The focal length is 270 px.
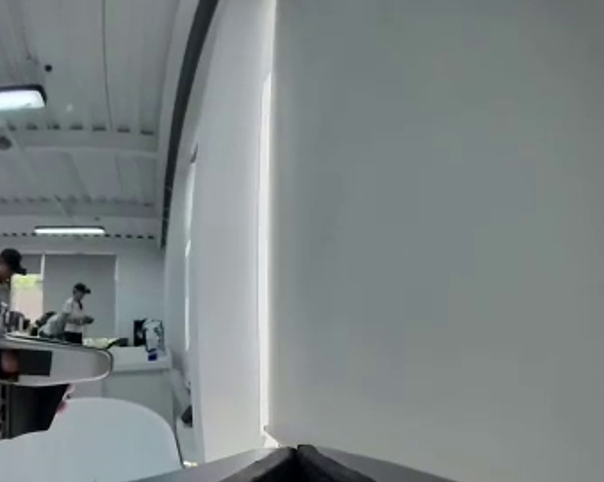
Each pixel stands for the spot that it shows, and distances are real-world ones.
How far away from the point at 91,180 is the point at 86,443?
380.8cm

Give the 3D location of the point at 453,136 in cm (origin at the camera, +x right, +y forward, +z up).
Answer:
(16.8, 28.9, 12.5)

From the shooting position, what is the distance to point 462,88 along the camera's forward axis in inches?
11.13

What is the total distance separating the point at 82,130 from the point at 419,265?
11.466 ft

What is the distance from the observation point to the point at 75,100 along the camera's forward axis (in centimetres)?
206.3

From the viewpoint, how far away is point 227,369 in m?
0.617

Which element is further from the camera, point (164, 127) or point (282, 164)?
point (164, 127)

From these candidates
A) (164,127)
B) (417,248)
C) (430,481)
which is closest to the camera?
(430,481)

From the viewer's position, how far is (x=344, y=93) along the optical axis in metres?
0.496

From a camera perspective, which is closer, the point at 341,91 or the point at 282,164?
the point at 341,91

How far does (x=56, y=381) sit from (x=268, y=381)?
1.880 feet

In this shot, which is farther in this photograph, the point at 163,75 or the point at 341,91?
the point at 163,75

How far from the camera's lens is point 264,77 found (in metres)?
0.933

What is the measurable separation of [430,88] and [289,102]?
0.476m

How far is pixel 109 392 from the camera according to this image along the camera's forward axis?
1.223m

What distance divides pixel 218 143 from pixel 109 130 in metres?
2.687

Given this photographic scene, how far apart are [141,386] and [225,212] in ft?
4.405

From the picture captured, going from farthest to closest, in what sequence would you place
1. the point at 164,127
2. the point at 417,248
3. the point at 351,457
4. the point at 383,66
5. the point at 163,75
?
the point at 164,127, the point at 163,75, the point at 383,66, the point at 417,248, the point at 351,457

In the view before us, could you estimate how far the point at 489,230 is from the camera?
0.239 metres

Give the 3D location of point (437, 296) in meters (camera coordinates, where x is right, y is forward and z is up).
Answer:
(0.150, 0.277, -0.055)

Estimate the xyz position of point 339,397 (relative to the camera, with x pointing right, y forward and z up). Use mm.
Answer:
(64, 390, -254)

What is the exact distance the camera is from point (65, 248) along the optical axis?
4138 millimetres

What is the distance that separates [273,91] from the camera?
856 millimetres
